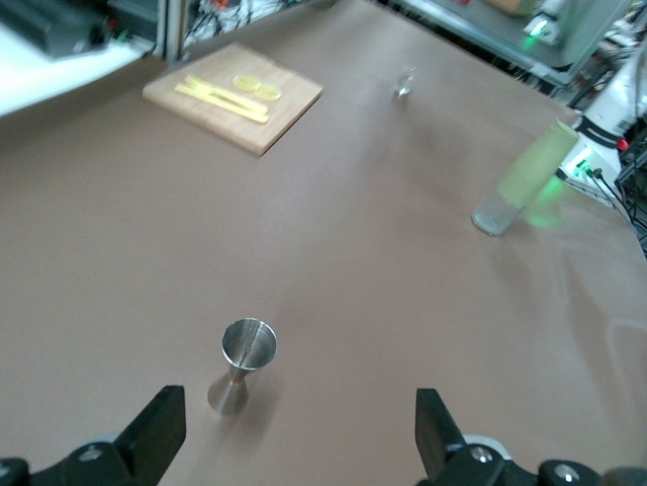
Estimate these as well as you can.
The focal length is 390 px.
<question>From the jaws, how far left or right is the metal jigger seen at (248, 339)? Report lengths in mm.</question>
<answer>left: 60 mm</answer>
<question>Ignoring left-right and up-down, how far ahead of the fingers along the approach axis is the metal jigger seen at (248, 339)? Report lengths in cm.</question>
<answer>17.9 cm</answer>
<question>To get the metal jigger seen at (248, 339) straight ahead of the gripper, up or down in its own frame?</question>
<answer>down</answer>
